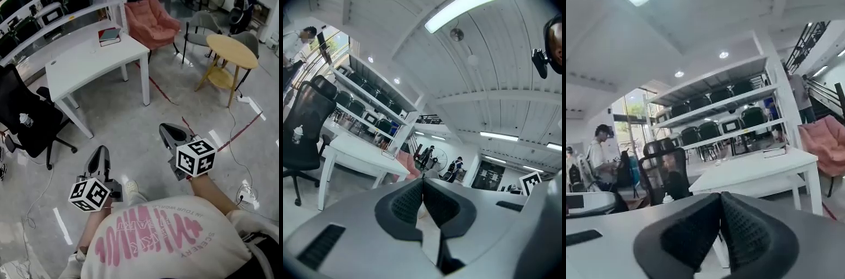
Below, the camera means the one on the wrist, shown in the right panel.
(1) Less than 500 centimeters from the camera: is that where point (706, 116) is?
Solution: yes
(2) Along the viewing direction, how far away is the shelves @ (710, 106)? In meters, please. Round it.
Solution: The camera is 1.82 meters from the shelves @ (710, 106).
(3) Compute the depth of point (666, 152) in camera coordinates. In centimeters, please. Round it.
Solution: Maybe 158 centimeters.
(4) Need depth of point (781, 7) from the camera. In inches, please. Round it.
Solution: Roughly 60 inches from the viewpoint.
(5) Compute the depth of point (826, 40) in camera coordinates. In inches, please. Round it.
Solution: Close to 113 inches.
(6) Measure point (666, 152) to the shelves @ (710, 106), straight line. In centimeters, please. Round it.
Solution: Looks like 83 centimeters.
